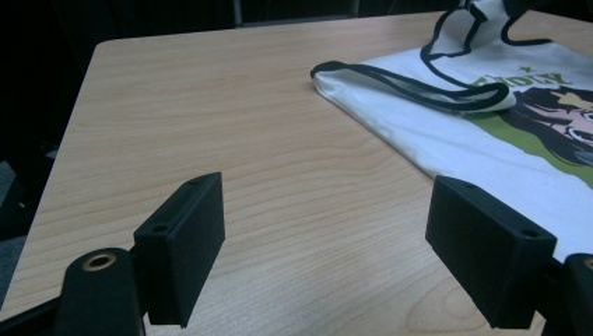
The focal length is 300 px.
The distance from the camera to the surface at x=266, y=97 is 287mm.
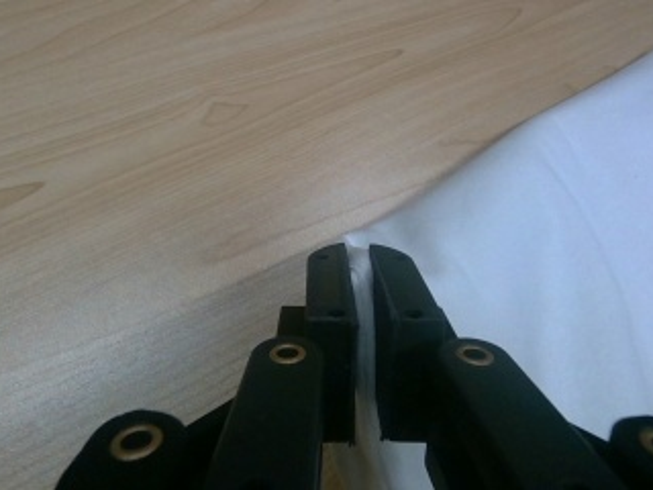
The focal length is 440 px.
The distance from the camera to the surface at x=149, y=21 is 203mm.
